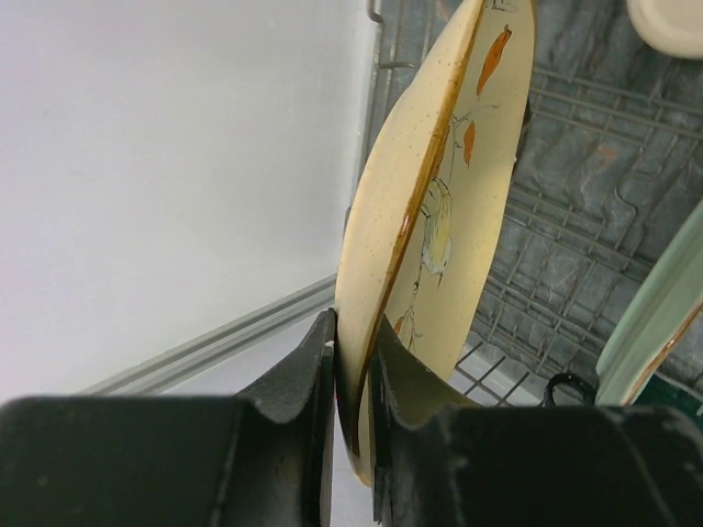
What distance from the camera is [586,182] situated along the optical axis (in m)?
0.353

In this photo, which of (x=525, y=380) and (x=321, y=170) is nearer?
(x=525, y=380)

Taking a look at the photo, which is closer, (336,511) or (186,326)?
(336,511)

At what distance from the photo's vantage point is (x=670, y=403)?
13.20 inches

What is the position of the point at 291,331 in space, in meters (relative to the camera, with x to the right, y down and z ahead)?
(-0.091, 0.091, 0.595)

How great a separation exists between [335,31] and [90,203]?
0.298m

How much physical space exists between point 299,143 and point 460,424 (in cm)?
49.5

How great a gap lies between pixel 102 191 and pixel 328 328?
344mm

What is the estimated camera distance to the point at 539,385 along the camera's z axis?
45.0 centimetres

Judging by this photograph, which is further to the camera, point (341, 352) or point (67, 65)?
point (67, 65)

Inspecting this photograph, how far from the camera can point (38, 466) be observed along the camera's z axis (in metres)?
0.031

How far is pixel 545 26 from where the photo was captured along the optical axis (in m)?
0.334

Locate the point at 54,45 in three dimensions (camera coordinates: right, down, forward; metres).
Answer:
(-0.217, -0.157, 0.305)

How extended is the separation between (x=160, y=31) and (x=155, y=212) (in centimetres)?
16.2

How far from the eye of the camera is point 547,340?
16.86 inches

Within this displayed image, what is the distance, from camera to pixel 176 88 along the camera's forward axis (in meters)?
0.375

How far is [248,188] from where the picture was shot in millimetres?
482

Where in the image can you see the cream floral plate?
[450, 198]

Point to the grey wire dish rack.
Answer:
(571, 275)
